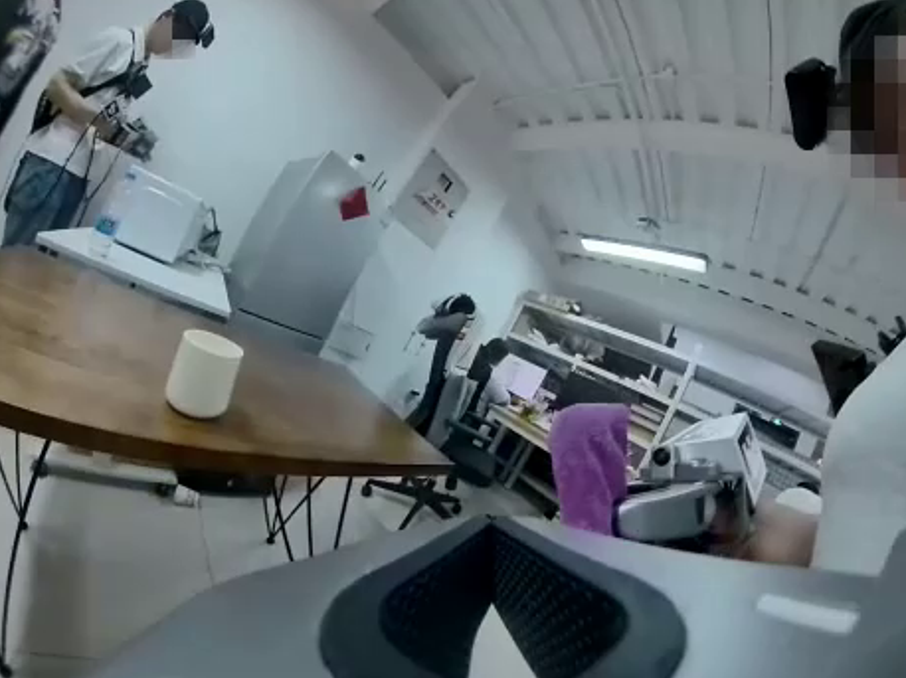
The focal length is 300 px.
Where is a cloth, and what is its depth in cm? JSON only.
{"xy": [590, 465], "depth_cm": 17.6}
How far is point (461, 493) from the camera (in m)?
2.286
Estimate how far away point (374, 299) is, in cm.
211.6
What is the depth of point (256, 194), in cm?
139.8
